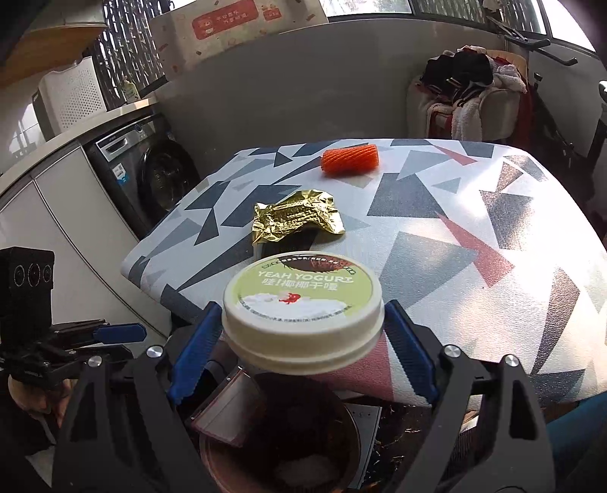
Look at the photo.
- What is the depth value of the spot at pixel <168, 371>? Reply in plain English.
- 0.065 meters, roughly.
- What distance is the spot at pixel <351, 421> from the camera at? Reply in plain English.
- 0.255 meters, roughly.
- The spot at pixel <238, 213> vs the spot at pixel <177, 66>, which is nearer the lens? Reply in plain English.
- I'd say the spot at pixel <238, 213>.
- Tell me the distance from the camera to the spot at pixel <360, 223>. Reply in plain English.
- That's 0.319 meters.
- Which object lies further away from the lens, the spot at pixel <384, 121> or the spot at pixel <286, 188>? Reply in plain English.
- It would be the spot at pixel <384, 121>.
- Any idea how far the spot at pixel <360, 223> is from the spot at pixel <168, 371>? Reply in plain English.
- Approximately 0.294 meters.
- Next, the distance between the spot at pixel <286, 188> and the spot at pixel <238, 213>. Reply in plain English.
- 0.110 meters
